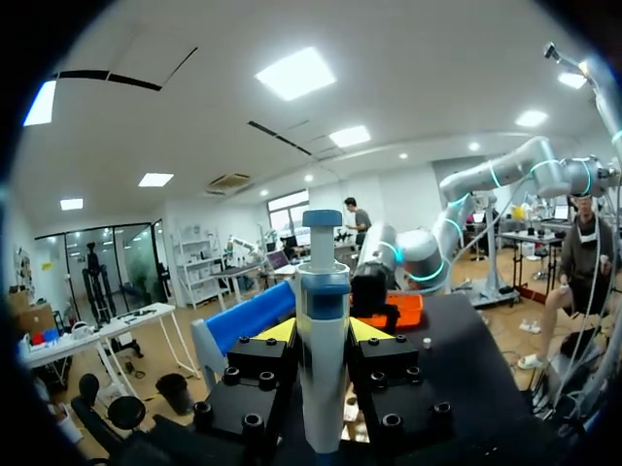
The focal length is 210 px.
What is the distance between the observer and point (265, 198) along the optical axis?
6.007m

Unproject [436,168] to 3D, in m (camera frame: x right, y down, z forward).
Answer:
(3.120, -2.012, 4.682)

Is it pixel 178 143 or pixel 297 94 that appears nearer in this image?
pixel 297 94

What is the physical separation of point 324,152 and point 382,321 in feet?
12.124

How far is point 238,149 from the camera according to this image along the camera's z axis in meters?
2.804

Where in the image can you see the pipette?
(323, 368)

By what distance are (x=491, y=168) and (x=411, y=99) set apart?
92.86 inches

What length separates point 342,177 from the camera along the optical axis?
546.7 cm

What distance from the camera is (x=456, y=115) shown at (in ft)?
7.625

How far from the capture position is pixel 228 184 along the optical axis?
4.296m

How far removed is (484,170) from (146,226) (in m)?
6.629

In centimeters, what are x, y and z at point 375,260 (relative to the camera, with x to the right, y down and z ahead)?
(12.0, 3.9, 44.3)

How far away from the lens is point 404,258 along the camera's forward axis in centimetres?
47.7

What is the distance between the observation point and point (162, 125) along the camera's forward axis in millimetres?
1525

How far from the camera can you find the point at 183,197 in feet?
13.879

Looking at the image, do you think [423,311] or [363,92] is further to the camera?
[363,92]

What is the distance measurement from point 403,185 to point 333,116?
3346 millimetres

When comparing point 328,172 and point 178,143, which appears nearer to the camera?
point 178,143
